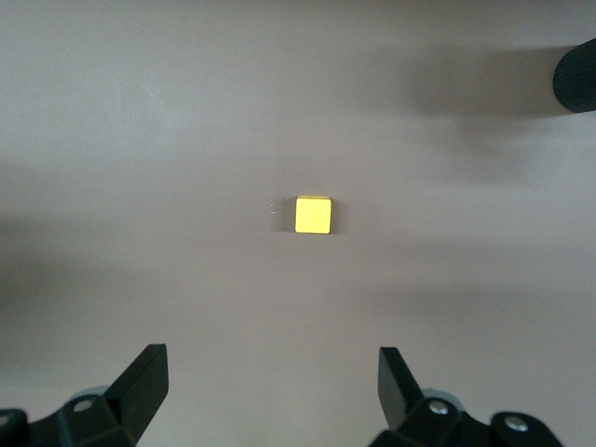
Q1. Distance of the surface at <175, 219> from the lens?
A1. 58.3 cm or so.

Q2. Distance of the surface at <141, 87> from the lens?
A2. 54.6 cm or so.

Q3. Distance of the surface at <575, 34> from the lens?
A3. 51.7 cm or so.

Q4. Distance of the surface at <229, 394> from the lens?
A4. 63.8 cm or so.

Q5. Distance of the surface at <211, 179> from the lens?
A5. 56.9 cm or so.

